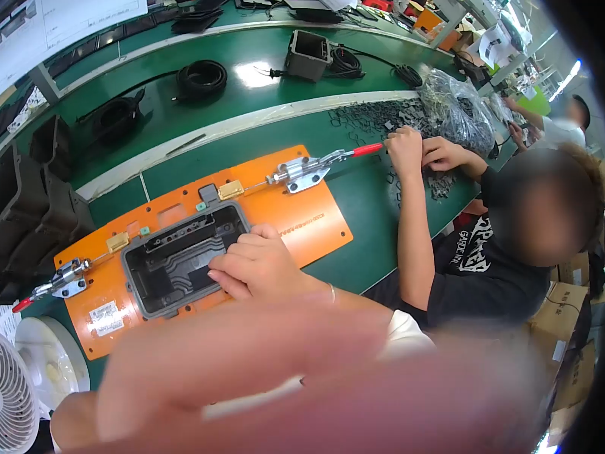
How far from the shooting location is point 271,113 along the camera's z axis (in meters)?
0.472

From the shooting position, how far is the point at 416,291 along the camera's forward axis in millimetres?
432

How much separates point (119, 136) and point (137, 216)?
0.842ft

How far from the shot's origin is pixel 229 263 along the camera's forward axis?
9.26 inches

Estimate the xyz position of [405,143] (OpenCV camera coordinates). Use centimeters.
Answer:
(21.8, -17.3, 43.0)

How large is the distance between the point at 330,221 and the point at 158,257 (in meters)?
0.273

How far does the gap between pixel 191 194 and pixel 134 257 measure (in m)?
0.123

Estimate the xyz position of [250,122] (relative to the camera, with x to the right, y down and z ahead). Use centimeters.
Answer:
(-10.4, -22.4, 45.0)

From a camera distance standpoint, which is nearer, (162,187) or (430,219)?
(162,187)

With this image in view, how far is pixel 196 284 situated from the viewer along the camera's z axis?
30.7 cm

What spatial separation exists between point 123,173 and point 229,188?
0.841ft

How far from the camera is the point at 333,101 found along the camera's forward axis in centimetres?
53.3

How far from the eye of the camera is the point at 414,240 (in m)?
0.440

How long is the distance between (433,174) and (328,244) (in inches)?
17.97

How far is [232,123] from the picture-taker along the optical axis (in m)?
0.434

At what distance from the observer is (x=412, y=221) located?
443 mm

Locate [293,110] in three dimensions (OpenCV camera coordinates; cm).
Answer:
(-1.4, -27.0, 49.3)

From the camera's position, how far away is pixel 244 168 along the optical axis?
326 millimetres

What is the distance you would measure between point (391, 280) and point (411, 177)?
375 mm

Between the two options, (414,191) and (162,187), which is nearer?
(162,187)

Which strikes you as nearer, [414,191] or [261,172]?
[261,172]
